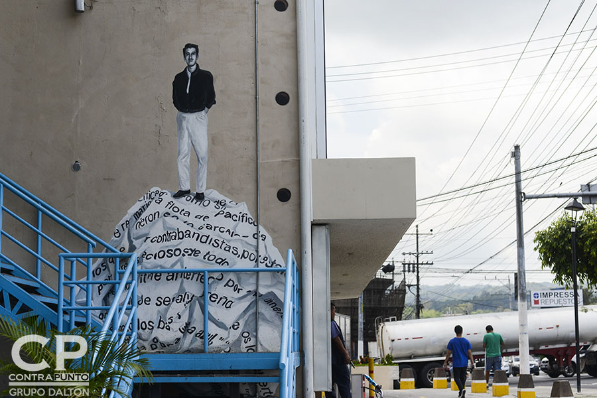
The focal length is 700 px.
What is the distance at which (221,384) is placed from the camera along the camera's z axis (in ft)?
29.9

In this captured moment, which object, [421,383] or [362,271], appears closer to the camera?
[362,271]

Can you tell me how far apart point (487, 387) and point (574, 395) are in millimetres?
2413

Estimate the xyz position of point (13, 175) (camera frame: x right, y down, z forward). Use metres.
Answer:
(-3.79, -0.31, 9.33)

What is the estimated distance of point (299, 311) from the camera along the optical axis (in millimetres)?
9109

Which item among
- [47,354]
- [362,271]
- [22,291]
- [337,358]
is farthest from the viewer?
[362,271]

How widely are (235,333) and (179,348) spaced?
725 mm

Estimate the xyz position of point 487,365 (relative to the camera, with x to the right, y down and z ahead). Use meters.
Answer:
(5.61, 4.92, 20.75)

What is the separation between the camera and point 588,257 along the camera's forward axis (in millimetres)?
20625

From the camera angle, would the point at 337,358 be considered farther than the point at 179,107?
Yes

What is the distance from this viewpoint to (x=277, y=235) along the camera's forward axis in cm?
919

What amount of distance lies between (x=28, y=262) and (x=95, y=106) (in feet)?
7.34

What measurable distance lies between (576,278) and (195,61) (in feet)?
47.9

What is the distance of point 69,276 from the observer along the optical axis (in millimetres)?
9094

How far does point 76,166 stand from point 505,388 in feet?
44.4

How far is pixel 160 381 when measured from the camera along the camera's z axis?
812cm

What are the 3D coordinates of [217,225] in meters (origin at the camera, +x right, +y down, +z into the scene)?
(-1.06, 0.35, 9.24)

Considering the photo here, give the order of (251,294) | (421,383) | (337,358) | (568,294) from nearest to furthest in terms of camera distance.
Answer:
(251,294), (337,358), (421,383), (568,294)

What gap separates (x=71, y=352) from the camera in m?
5.77

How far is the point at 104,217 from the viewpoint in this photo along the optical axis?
30.4 feet

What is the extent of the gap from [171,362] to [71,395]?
3.05 metres

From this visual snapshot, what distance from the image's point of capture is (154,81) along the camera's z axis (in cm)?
948

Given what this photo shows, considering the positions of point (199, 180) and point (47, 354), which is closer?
point (47, 354)
